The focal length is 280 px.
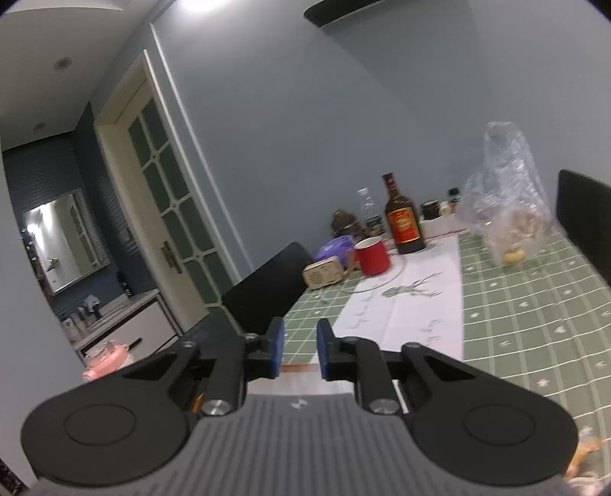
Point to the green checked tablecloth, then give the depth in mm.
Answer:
(535, 305), 361 mm

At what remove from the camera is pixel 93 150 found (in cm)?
161.0

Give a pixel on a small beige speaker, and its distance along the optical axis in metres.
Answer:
(323, 273), 0.846 metres

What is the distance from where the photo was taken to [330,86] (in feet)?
2.85

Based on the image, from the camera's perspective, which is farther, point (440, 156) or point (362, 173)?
point (362, 173)

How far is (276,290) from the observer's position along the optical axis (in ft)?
2.85

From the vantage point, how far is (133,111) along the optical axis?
145.8 centimetres

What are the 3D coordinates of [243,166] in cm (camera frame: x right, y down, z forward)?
(-24.2, -38.1, 115.6)

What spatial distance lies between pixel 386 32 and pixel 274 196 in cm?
78.0

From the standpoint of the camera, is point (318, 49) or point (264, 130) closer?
point (318, 49)

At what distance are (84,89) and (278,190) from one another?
1.68 meters

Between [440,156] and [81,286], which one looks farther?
[81,286]

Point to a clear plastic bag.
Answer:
(503, 198)

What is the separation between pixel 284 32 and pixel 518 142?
2.943ft

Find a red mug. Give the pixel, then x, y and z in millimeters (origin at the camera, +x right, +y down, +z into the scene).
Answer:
(372,255), at (196, -2, 763)

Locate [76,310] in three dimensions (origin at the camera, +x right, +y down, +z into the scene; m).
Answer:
(-1.639, 0.393, 1.591)

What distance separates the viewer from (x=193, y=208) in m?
1.53

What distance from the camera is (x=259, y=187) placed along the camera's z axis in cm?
116.4

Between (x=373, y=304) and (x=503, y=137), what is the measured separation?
62.8 centimetres

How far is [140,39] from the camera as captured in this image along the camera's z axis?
42.43 inches

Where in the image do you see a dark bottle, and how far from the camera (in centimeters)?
[404,217], 78.8 centimeters

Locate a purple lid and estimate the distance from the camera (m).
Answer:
[336, 246], 0.869 m

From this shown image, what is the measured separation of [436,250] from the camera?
752mm
